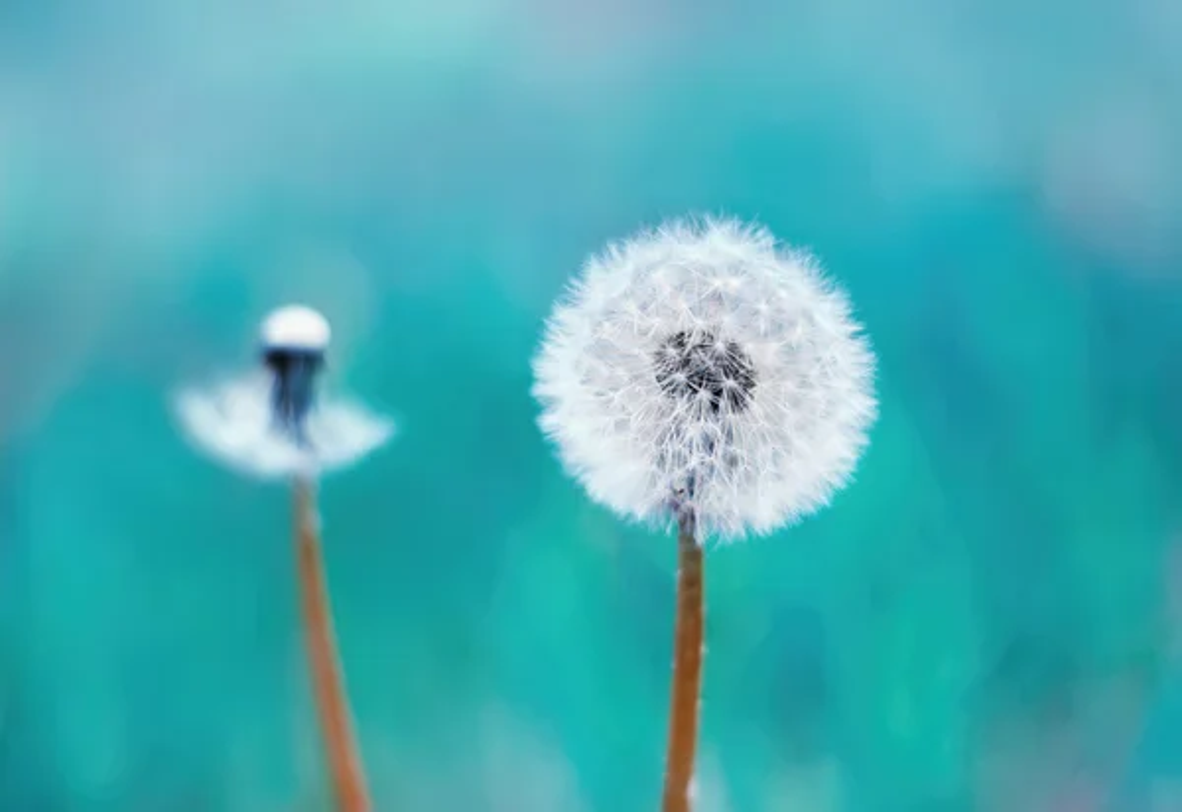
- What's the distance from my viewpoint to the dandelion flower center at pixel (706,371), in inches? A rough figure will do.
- Around 10 inches.
